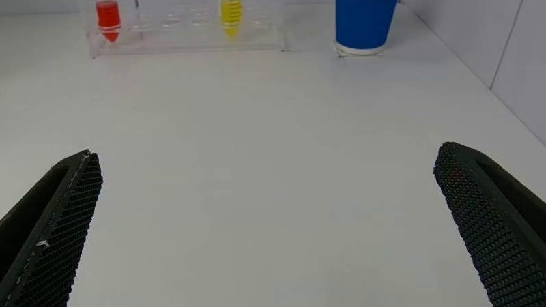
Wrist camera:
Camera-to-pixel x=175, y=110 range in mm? 428 millimeters.
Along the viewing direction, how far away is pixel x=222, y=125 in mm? 408 millimeters.
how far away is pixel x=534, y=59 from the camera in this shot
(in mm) 406 millimeters.
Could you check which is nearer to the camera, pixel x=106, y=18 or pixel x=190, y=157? Pixel x=190, y=157.
